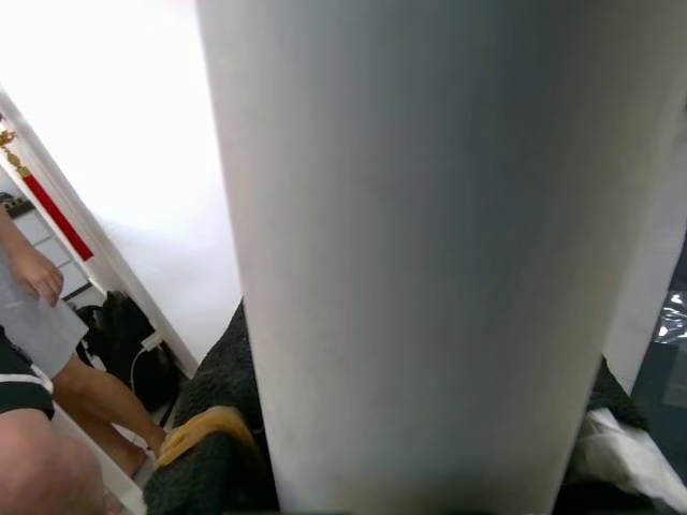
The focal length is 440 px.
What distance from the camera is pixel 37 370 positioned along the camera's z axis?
2.690 feet

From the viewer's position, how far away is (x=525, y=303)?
0.190 ft

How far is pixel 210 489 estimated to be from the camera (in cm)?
6.0

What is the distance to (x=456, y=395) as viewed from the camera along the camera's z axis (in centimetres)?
6.1

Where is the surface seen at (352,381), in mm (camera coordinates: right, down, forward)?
(2, 19, 61)

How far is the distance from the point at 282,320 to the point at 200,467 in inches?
0.97

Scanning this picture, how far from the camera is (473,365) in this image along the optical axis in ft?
0.198

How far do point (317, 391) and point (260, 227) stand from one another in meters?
0.024

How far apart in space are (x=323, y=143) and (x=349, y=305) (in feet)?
0.072

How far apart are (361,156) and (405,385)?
0.106 feet

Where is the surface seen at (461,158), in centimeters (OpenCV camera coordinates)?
(1.4, -1.1, 5.2)

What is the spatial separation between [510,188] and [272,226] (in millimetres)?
32

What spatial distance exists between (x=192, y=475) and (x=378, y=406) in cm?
2.9

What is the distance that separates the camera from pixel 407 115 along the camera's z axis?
0.053 meters

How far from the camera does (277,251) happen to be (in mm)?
63

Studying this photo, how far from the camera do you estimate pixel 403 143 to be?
2.09 inches

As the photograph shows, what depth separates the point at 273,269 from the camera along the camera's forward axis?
64 millimetres

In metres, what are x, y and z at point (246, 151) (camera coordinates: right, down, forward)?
(-0.013, -0.013, 0.060)
